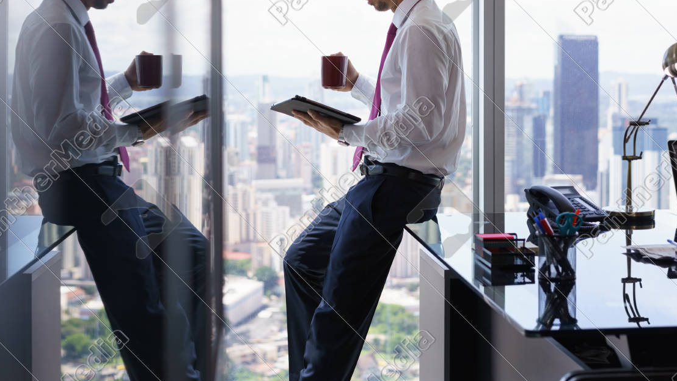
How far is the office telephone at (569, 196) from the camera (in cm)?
161.0
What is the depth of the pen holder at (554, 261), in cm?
139.7
